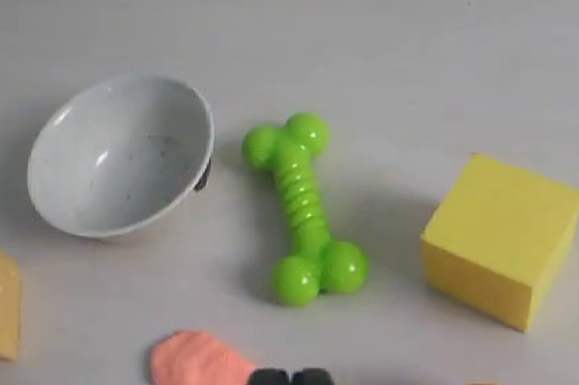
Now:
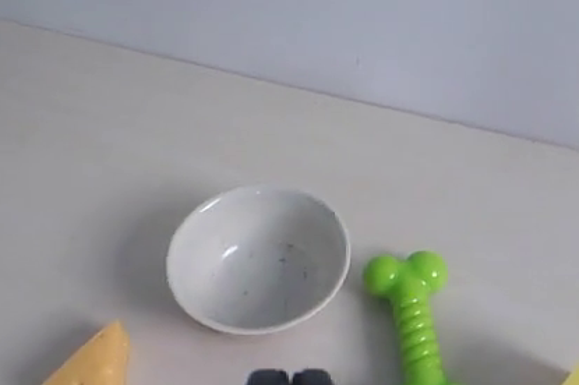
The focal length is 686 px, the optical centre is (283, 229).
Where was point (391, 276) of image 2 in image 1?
[268, 146]
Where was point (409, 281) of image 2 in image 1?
[286, 147]
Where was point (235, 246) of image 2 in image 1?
[107, 150]
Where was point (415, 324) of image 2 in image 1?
[295, 189]
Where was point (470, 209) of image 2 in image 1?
[352, 61]
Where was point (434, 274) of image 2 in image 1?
[313, 134]
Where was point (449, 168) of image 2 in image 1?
[328, 21]
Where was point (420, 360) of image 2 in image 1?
[303, 224]
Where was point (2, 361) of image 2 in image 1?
out of view
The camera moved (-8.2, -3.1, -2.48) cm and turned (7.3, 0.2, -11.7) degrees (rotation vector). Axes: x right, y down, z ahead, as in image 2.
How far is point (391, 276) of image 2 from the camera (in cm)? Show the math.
Same point in image 1: (268, 146)
Lens distortion: small
Corrected for the turn = (268, 146) rotated by (-7.3, -0.2, 11.7) degrees = (274, 232)
Shift in x = 274 - 391 = -117 px
Pixels from centre = 274 - 283 = -9 px
Depth = (focal length * move right - pixels from centre * move ahead) / shift = (686 * (-8.2) - (-9) * (-2.48)) / (-117) = (-5625.2 - 22.32) / (-117) = -5647.52 / (-117) = 48.3 cm
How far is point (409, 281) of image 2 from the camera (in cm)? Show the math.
Same point in image 1: (286, 147)
Lens distortion: small
Corrected for the turn = (286, 147) rotated by (-7.3, -0.2, 11.7) degrees = (291, 236)
Shift in x = 291 - 409 = -118 px
Pixels from centre = 291 - 283 = 8 px
Depth = (focal length * move right - pixels from centre * move ahead) / shift = (686 * (-8.2) - 8 * (-2.48)) / (-118) = (-5625.2 - (-19.84)) / (-118) = -5605.36 / (-118) = 47.5 cm
